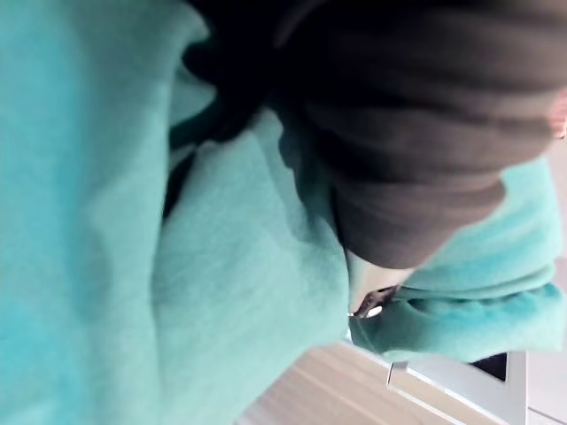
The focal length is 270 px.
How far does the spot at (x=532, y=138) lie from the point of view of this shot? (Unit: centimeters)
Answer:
6.0
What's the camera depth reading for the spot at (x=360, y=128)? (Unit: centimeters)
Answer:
6.4
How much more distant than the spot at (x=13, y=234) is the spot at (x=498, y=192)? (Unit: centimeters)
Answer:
2.3
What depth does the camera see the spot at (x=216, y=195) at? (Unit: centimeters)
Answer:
6.3
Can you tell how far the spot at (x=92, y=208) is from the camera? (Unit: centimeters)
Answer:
4.6
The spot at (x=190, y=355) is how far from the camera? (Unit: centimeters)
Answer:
5.8
